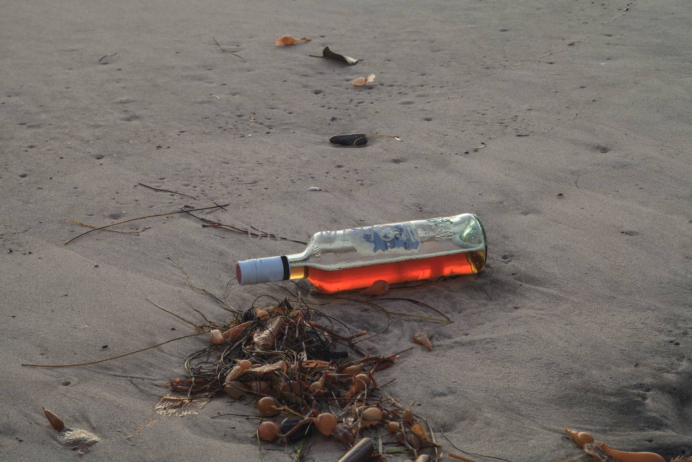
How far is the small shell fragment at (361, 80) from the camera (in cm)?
249.1
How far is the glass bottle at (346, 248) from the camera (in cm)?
183.5
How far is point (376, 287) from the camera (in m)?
1.827
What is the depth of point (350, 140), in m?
2.249
